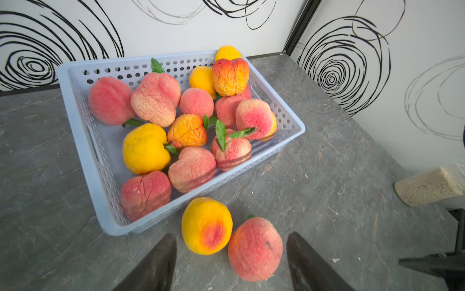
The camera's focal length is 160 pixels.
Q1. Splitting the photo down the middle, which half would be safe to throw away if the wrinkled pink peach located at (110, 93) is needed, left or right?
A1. right

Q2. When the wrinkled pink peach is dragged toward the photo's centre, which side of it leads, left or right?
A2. right

